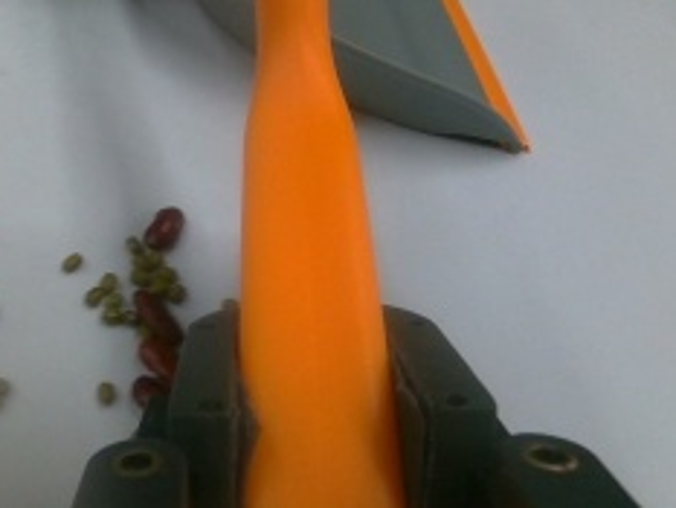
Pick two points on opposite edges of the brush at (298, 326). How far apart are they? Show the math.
Physical span ≈ 2.1 cm
Opposite edges: (240, 329), (385, 323)
Apparent span = √((385 − 240)² + (329 − 323)²) = 145 px
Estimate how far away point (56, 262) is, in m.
0.165
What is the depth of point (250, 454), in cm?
8.2
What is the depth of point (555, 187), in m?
0.236
